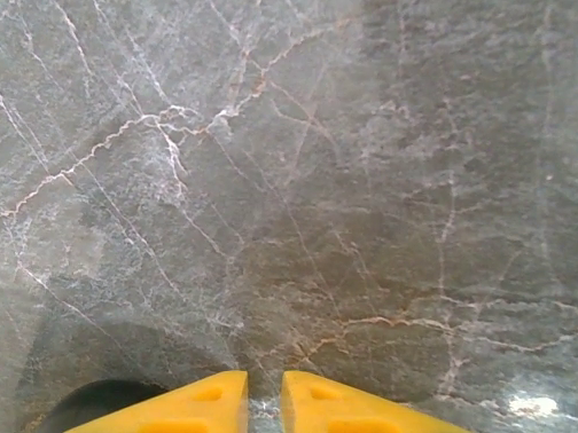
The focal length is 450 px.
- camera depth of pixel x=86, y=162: 8.7cm
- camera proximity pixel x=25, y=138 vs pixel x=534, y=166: pixel x=534, y=166
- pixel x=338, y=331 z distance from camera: 8.3cm
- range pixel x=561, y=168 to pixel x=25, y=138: 9.6cm
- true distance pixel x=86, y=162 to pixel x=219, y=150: 3.0cm
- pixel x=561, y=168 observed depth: 6.3cm
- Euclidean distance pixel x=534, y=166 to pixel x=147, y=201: 6.6cm
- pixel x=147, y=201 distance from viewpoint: 8.6cm
